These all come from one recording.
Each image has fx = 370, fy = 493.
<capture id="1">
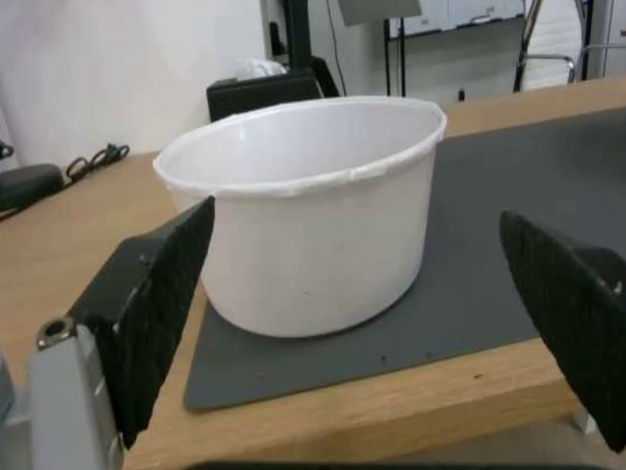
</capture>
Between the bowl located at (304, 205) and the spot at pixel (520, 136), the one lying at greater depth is the spot at pixel (520, 136).
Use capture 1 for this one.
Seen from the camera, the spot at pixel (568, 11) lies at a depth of 243.3 centimetres.
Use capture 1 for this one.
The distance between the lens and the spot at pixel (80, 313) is 7.9 centimetres.
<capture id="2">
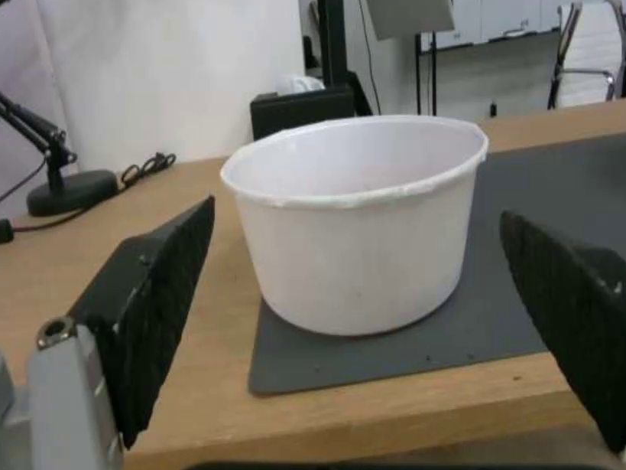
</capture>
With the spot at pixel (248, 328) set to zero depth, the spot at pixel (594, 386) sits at -23.3 centimetres.
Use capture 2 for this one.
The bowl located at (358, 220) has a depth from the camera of 23.2 centimetres.
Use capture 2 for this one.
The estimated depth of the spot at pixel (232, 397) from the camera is 25.6 centimetres.
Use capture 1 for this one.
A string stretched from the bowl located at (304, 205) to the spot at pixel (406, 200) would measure 6.9 centimetres.
